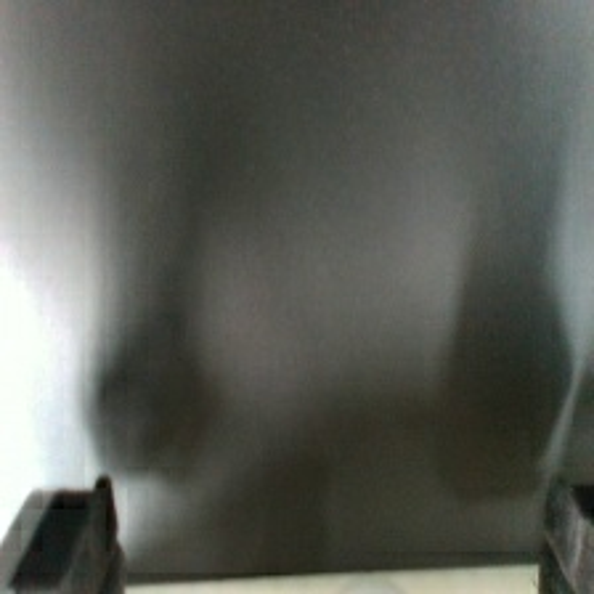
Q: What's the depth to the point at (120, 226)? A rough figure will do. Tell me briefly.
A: The distance between the lens and the point at (120, 226) is 3 inches.
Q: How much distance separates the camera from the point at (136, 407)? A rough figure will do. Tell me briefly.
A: In this image, the depth of the point at (136, 407) is roughly 3 inches.
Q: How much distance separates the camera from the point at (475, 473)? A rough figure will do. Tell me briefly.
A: The camera is separated from the point at (475, 473) by 4 inches.
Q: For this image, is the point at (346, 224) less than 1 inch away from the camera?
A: no
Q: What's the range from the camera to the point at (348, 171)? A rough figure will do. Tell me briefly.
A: The distance from the camera to the point at (348, 171) is 3 inches.
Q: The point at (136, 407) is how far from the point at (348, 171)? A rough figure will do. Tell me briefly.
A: The point at (348, 171) and the point at (136, 407) are 2 inches apart.
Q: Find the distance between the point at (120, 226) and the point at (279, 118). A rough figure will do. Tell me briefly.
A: distance from the point at (120, 226) to the point at (279, 118) is roughly 1 inch
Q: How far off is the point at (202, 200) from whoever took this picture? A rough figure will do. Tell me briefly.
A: The point at (202, 200) appears at a camera distance of 3 inches.
